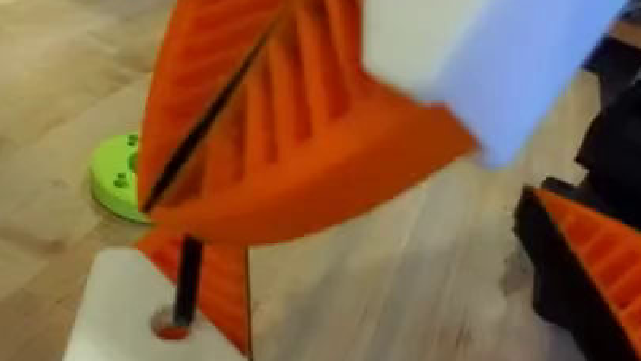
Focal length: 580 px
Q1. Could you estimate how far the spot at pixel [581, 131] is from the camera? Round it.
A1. 73 cm

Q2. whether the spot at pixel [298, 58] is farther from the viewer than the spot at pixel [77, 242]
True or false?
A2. False

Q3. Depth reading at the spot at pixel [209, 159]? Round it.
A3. 13 cm

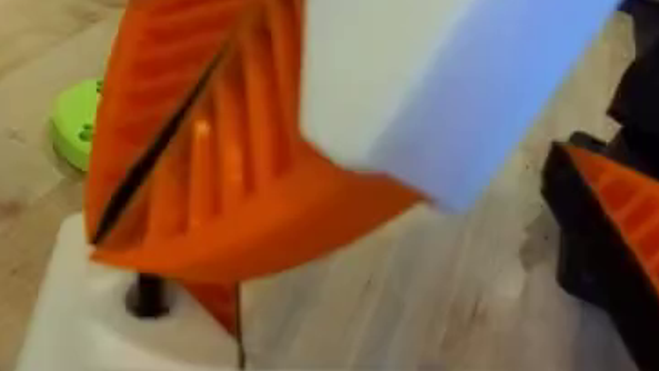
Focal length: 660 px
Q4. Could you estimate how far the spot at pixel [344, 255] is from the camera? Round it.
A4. 41 cm

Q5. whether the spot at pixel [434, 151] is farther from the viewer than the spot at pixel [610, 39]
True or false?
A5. False

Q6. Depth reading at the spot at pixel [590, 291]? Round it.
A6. 44 cm

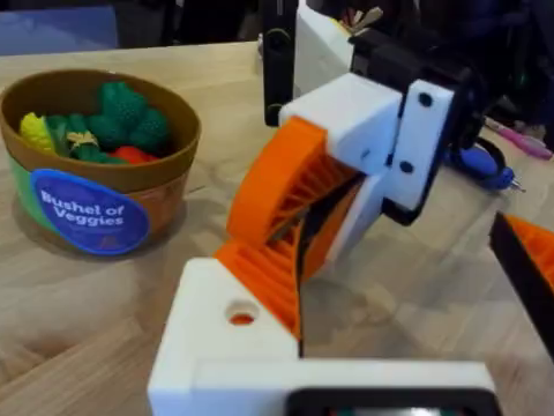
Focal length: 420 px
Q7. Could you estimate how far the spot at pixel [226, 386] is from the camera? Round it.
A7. 9 cm

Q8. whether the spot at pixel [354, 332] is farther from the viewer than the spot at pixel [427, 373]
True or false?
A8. True

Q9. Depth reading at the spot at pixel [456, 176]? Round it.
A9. 64 cm

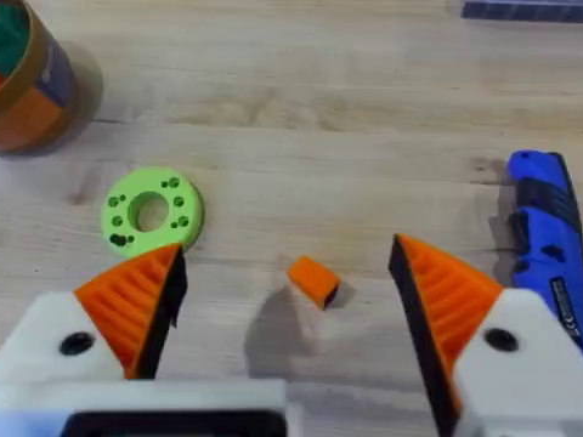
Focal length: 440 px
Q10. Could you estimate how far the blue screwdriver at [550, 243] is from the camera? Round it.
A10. 35 cm

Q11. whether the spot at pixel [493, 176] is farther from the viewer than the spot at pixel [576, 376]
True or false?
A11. True

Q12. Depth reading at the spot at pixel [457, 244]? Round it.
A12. 39 cm

